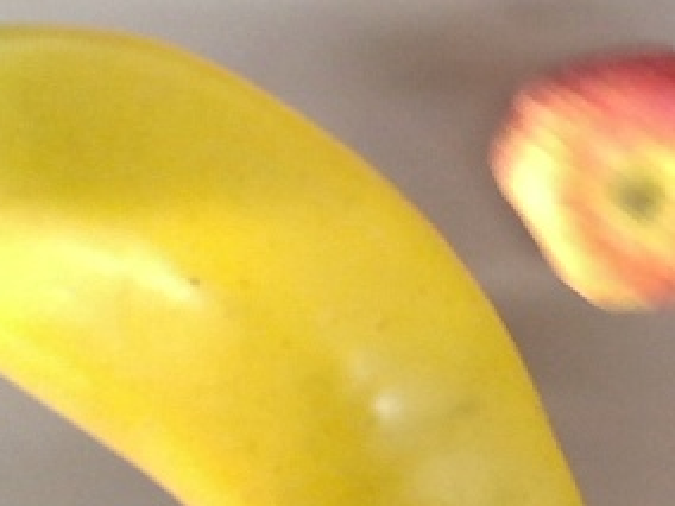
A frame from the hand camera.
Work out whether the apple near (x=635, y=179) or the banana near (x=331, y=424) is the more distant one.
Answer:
I think the apple.
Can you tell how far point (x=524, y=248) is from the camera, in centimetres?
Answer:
29.6 cm from the camera.
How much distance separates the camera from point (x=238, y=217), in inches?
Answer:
3.8 in from the camera.
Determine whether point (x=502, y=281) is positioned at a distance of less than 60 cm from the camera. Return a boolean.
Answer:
True
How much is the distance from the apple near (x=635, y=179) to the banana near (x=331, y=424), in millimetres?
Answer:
That's roughly 162 mm.
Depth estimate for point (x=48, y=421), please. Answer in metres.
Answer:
0.350 m or so.
